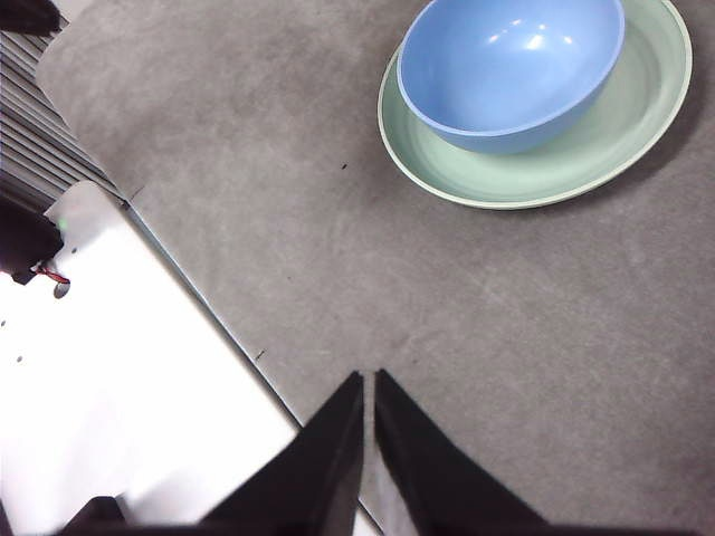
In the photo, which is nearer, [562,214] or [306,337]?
[562,214]

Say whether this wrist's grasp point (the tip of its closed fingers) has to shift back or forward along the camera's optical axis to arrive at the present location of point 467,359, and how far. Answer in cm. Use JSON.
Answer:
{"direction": "forward", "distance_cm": 18.2}

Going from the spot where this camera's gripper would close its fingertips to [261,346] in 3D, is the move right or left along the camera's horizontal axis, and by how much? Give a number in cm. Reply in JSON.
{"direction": "left", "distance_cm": 7.6}

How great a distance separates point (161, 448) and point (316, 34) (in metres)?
0.37

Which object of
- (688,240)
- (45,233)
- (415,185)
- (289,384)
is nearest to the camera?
(688,240)

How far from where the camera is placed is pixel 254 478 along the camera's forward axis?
3.03 inches

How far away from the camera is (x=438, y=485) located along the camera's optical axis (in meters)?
0.07

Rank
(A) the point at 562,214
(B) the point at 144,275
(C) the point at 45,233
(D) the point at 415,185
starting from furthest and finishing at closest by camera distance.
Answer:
(C) the point at 45,233, (B) the point at 144,275, (D) the point at 415,185, (A) the point at 562,214

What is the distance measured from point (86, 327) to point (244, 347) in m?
0.16

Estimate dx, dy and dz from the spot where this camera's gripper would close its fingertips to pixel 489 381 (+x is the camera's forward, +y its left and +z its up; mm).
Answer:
(173, -71, -38)

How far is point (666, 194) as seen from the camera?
298 millimetres

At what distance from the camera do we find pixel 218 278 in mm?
400

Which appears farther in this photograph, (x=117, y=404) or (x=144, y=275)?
(x=144, y=275)

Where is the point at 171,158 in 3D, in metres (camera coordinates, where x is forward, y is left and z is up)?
(0.475, 0.183, 0.102)

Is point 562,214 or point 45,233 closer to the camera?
point 562,214

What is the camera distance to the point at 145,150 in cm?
49.2

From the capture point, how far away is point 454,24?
358mm

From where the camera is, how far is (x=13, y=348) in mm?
454

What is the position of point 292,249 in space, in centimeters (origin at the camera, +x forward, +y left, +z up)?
(38.5, 5.7, 1.3)

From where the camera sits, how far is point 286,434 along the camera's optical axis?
32.9cm

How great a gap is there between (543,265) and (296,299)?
171 millimetres

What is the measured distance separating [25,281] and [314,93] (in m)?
0.33

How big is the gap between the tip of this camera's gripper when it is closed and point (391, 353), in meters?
0.20

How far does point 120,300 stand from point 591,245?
0.37 m

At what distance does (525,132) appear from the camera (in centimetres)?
28.5

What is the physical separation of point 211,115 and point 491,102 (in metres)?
0.26

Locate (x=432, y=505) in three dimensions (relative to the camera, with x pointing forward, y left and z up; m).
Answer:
(0.070, -0.009, -0.033)
